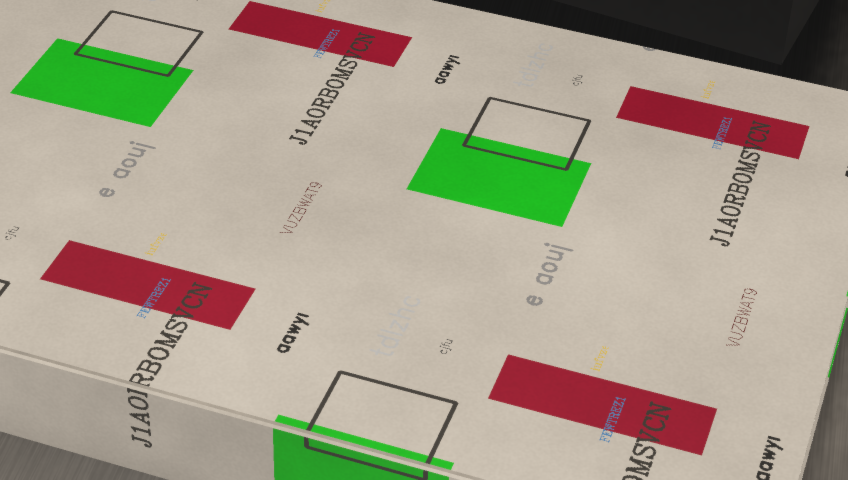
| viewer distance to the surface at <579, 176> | 46.9 centimeters |
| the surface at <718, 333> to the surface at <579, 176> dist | 6.0 centimeters |
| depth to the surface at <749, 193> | 46.6 centimeters |
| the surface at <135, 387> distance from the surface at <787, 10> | 22.7 centimeters |
